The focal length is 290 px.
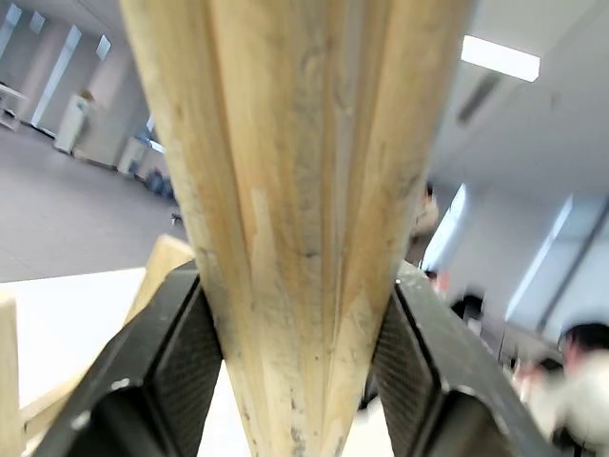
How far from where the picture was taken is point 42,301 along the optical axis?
46.4 centimetres

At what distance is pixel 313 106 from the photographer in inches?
1.66

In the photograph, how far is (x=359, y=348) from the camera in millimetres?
74

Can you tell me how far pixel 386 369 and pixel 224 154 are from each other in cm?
6.1

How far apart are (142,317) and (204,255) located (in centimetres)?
1.8

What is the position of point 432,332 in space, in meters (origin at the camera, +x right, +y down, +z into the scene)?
(0.025, 0.018, 0.056)

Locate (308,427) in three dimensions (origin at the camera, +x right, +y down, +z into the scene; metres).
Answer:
(0.001, 0.057, 0.089)

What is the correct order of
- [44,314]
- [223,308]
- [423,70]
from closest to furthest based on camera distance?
1. [423,70]
2. [223,308]
3. [44,314]

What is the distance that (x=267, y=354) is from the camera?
7.3 cm

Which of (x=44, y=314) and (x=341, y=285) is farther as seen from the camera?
(x=44, y=314)

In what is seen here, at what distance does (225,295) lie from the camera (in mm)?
65

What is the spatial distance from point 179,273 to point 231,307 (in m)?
0.017

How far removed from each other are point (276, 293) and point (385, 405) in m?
0.041

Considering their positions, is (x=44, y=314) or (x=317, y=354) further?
(x=44, y=314)

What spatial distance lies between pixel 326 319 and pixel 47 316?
55.7 cm

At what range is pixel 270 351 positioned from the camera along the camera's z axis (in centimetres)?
7.2

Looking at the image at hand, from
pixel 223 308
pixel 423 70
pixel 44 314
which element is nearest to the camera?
pixel 423 70

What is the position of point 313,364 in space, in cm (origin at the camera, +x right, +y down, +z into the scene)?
(0.2, 3.1, 7.4)

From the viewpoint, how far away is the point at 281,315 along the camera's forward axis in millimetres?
65

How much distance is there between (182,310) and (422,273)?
5.8 centimetres

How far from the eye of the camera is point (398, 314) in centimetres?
6.4

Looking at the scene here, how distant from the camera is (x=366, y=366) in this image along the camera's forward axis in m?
0.080

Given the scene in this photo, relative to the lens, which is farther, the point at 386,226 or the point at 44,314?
the point at 44,314
